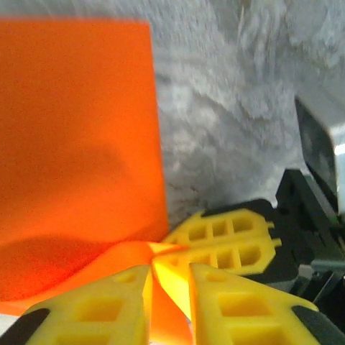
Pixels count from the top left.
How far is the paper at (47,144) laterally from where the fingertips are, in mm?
left by 50 mm
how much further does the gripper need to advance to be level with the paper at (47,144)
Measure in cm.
about 4.0 cm
